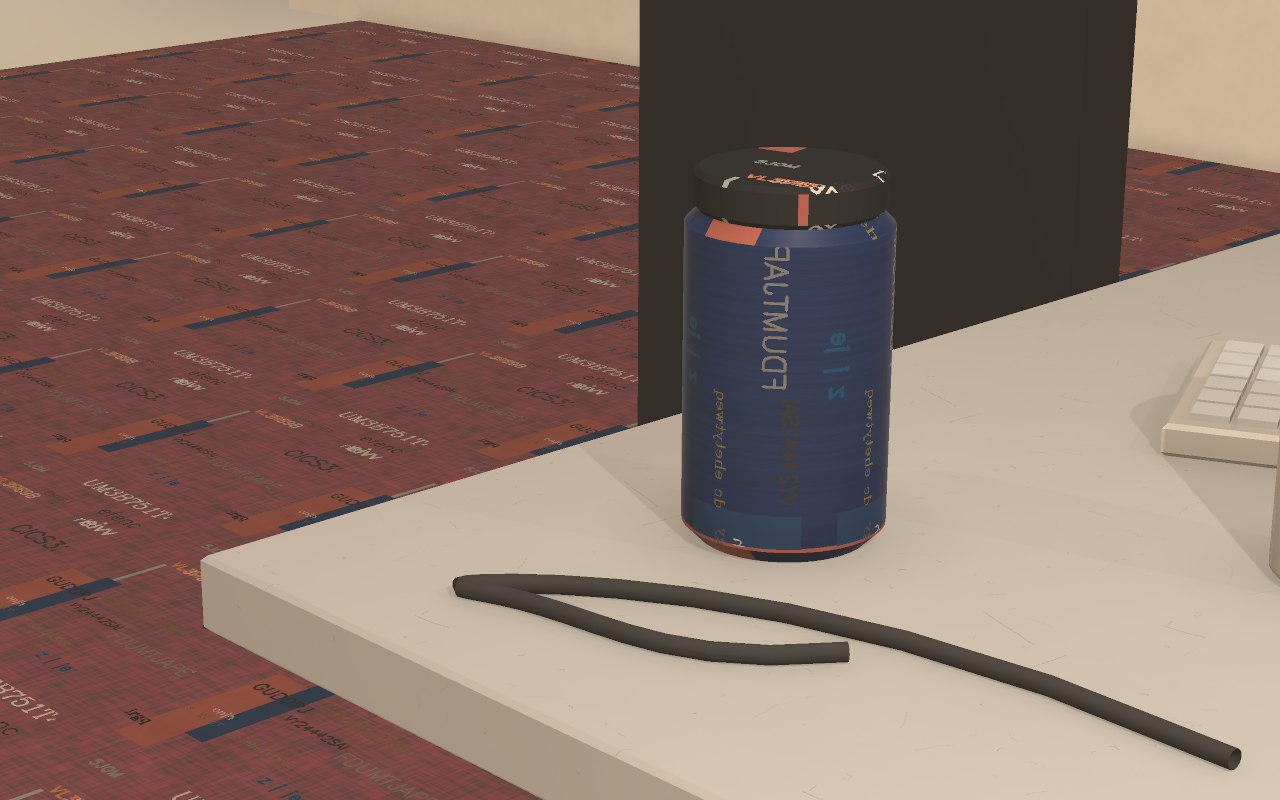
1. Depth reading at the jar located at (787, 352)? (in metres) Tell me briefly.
0.87 m.
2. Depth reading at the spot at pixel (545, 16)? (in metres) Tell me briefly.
5.84 m.
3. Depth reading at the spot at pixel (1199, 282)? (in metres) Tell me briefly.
1.27 m.
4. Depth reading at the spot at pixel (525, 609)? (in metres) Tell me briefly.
0.85 m.
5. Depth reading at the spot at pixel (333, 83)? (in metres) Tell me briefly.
5.47 m.
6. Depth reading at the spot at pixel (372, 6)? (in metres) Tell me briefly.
6.24 m.
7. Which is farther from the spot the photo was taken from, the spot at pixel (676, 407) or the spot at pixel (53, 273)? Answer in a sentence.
The spot at pixel (53, 273) is more distant.
